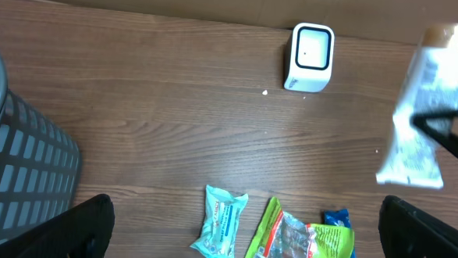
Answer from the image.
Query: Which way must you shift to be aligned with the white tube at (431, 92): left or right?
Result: right
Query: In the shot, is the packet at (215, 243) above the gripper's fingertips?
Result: no
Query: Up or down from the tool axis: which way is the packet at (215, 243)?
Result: down
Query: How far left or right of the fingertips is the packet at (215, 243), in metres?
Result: 0.046 metres left
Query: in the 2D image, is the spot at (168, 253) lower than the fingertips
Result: yes
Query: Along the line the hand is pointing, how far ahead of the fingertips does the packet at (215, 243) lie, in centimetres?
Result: 21.5 centimetres
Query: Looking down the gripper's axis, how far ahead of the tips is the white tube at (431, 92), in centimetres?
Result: 20.0 centimetres
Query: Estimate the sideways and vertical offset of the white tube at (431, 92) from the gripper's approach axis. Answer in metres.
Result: 0.214 metres right / 0.026 metres down
